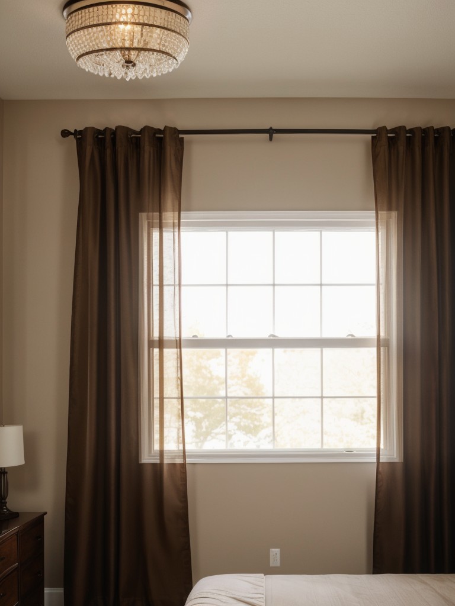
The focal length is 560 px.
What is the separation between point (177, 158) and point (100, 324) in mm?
1089

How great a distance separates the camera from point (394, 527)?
10.5ft

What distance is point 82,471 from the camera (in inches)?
126

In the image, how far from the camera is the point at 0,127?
11.3ft

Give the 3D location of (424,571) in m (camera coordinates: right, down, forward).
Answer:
(1.12, 1.53, 3.20)

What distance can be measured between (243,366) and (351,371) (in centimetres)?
67

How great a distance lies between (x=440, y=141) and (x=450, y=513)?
7.18 feet

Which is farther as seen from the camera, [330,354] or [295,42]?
[330,354]

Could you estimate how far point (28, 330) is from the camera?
11.2 feet

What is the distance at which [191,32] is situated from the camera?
8.74 ft

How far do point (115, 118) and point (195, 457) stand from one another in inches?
84.0

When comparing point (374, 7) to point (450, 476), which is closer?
point (374, 7)

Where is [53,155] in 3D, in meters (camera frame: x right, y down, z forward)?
(-1.08, -0.91, 3.47)

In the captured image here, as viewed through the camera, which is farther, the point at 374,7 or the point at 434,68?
the point at 434,68

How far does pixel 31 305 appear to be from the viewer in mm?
3434

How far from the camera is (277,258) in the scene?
11.6ft

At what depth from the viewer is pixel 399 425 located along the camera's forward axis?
3293mm

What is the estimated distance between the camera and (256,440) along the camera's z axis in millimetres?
3455

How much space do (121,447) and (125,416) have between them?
176 mm

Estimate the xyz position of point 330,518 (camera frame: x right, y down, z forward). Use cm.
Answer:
(61, 128, 333)

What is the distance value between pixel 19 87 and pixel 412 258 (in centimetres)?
252
